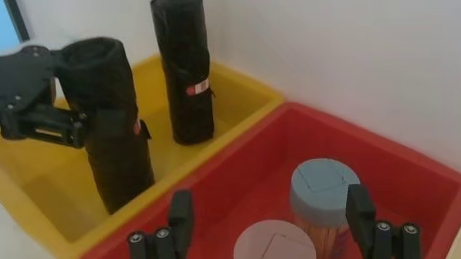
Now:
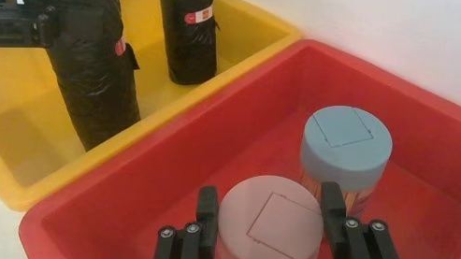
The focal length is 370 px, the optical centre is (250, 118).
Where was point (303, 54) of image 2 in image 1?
[287, 115]
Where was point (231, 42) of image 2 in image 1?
[225, 106]
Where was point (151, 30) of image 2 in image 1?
[154, 99]
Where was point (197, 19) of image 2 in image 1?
[197, 90]
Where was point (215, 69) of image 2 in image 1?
[213, 130]
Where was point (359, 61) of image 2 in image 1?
[332, 118]
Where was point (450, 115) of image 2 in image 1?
[407, 159]
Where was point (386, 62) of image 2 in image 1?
[354, 117]
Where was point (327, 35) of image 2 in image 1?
[305, 98]
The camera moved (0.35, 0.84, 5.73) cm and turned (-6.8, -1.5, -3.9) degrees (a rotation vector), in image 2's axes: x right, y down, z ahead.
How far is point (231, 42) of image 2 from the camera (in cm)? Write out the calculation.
In image 1: (225, 106)
Lens distortion: small
Without the rotation = (225, 106) rotated by (6.8, 1.5, 3.9) degrees = (237, 60)
Shift in y = 60 − 42 = 18 px
Pixels from centre = 60 − 118 = -58 px
Depth = (focal length × move down − pixels from centre × move ahead) / shift = (370 × 0.84 − (-58) × 5.73) / 18 = (310.8 − (-332.34)) / 18 = 643.14 / 18 = 35.7 cm
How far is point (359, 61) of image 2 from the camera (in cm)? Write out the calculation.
In image 1: (332, 118)
Lens distortion: small
Without the rotation = (332, 118) rotated by (6.8, 1.5, 3.9) degrees = (344, 80)
Shift in y = 80 − 61 = 19 px
Pixels from centre = 80 − 118 = -38 px
Depth = (focal length × move down − pixels from centre × move ahead) / shift = (370 × 0.84 − (-38) × 5.73) / 19 = (310.8 − (-217.74)) / 19 = 528.54 / 19 = 27.8 cm
